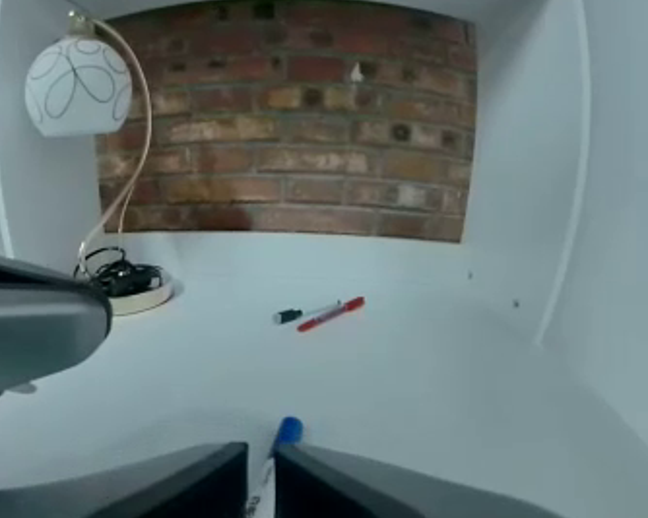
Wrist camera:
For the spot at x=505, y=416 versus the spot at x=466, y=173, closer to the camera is the spot at x=505, y=416.
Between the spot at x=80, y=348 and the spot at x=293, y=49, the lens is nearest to the spot at x=80, y=348.
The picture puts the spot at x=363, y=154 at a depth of 57.0 centimetres.
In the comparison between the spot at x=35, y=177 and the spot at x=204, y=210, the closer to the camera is the spot at x=35, y=177.
